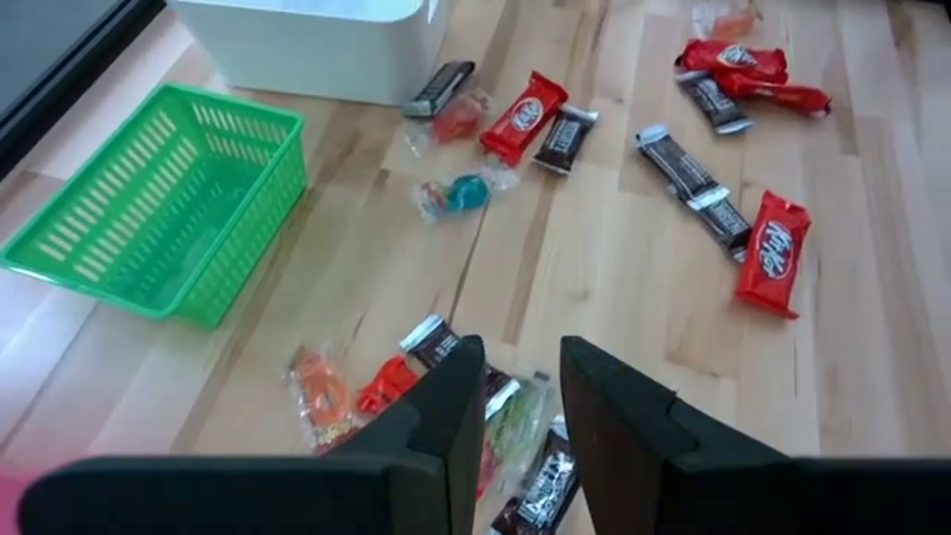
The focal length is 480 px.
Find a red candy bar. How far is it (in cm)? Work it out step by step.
Position in the image: (715, 57)
Edges: (682, 53), (787, 67)
Apparent size = √((787 - 682)² + (67 - 53)²) = 106 px
Actual size ≈ 8.3 cm
Depth = focal length · actual size / apparent size = 480 · 8.3 / 106 = 37.6 cm
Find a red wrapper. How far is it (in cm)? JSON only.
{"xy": [767, 274], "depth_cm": 30.5}
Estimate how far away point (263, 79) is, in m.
0.39
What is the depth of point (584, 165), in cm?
36.3
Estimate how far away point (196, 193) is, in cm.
34.8
